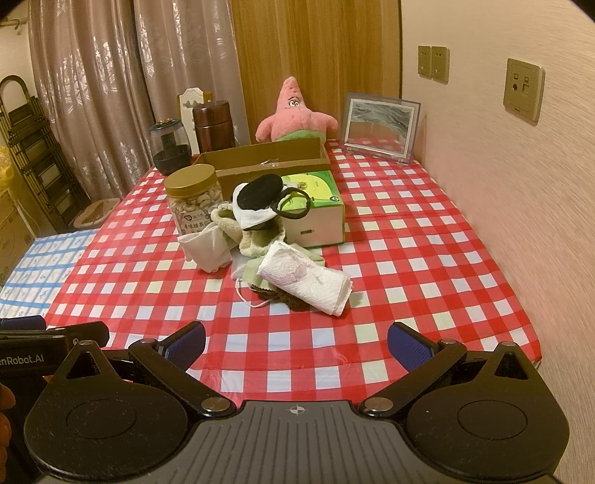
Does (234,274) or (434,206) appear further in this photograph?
(434,206)

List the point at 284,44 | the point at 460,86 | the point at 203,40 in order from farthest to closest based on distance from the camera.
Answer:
the point at 203,40, the point at 284,44, the point at 460,86

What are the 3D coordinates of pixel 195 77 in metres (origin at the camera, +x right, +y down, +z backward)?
(-0.613, -1.071, -1.324)

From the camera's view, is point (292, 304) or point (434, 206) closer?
point (292, 304)

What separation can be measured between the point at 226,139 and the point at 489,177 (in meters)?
0.66

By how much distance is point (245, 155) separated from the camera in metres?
0.71

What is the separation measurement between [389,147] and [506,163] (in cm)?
38.0

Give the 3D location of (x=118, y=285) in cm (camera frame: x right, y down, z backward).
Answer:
(-32.3, 5.0, -42.5)

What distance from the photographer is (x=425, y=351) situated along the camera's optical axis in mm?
93

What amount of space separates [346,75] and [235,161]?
42.6 centimetres

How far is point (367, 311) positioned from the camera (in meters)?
0.35

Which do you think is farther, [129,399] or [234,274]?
[234,274]

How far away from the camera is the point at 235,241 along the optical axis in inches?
17.94

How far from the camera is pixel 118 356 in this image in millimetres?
74

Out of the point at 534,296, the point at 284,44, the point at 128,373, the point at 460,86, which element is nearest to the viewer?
the point at 128,373

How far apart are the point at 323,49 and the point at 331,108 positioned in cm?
19.6

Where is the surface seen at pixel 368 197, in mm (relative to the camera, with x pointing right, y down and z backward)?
(148, -126, -560)

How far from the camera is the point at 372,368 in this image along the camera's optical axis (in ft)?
0.95

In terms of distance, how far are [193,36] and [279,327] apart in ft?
5.57

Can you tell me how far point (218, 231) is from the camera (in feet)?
1.38

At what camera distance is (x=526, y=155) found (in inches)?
10.90

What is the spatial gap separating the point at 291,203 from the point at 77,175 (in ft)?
7.59

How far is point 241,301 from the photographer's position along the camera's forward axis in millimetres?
384
